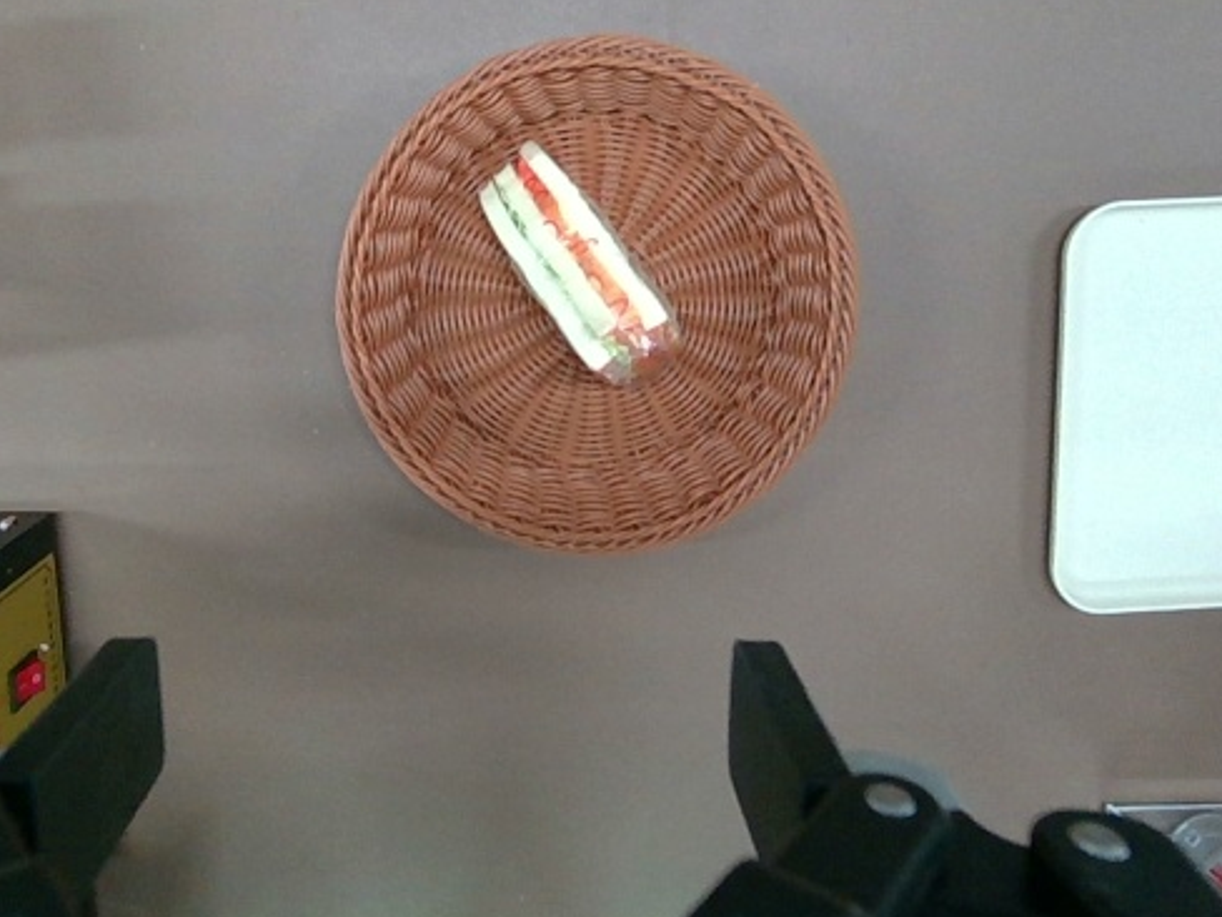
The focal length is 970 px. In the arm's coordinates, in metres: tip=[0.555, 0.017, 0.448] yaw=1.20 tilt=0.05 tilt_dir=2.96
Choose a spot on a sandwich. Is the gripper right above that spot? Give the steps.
Sandwich: pixel (574, 264)
Going straight down, the gripper lands at: (507, 343)
Offset right in the picture ≈ 0.037 m
Offset up in the picture ≈ 0.052 m
Picture right, in the arm's axes = (cos(yaw), sin(yaw)) = (cos(1.20), sin(1.20)) = (0.362, 0.932)
Picture up, in the arm's axes = (-sin(yaw), cos(yaw)) = (-0.932, 0.362)
Move = offset right · picture right + offset up · picture up = 0.037 · (0.362, 0.932) + 0.052 · (-0.932, 0.362) = (-0.035, 0.053) m
Goal = tip + move = (0.555, 0.017) + (-0.035, 0.053) = (0.520, 0.070) m
Distance to move = √((-0.035)² + 0.053²) = 0.064 m
Lined up (within 0.02 m)? 0.064 ≥ 0.02, so no
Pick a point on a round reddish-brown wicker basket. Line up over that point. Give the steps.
Round reddish-brown wicker basket: pixel (444, 407)
Going straight down, the gripper lands at: (507, 343)
Offset right in the picture ≈ -0.039 m
Offset up in the picture ≈ -0.039 m
Picture right, in the arm's axes = (cos(yaw), sin(yaw)) = (cos(1.20), sin(1.20)) = (0.362, 0.932)
Picture up, in the arm's axes = (-sin(yaw), cos(yaw)) = (-0.932, 0.362)
Move = offset right · picture right + offset up · picture up = -0.039 · (0.362, 0.932) + (-0.039) · (-0.932, 0.362) = (0.022, -0.050) m
Goal = tip + move = (0.555, 0.017) + (0.022, -0.050) = (0.577, -0.033) m
Distance to move = √(0.022² + (-0.050)²) = 0.055 m
Lined up before moving (within 0.02 m)? 0.055 ≥ 0.02, so no
